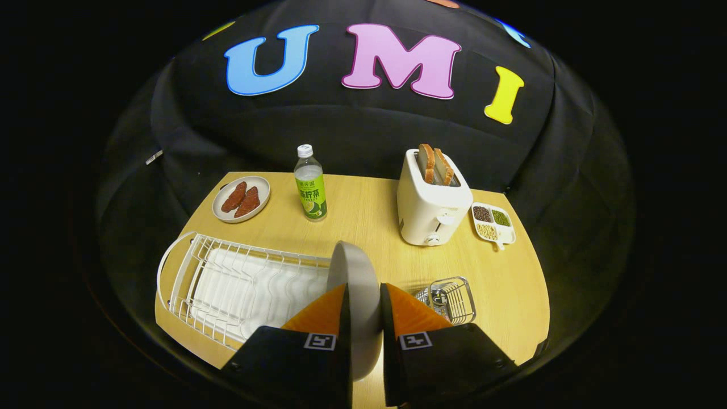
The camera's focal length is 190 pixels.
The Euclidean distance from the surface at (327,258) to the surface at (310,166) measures 21.0 cm.
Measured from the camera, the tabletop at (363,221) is 46.9 cm away.
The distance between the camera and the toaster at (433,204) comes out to 31.9 cm.
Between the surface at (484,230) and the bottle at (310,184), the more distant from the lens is the surface at (484,230).
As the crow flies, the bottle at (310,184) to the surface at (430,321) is 35.0 cm.
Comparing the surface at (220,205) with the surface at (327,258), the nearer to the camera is the surface at (327,258).
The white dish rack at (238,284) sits 29.7 cm from the camera.
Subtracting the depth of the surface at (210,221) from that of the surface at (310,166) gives -6.5 cm.
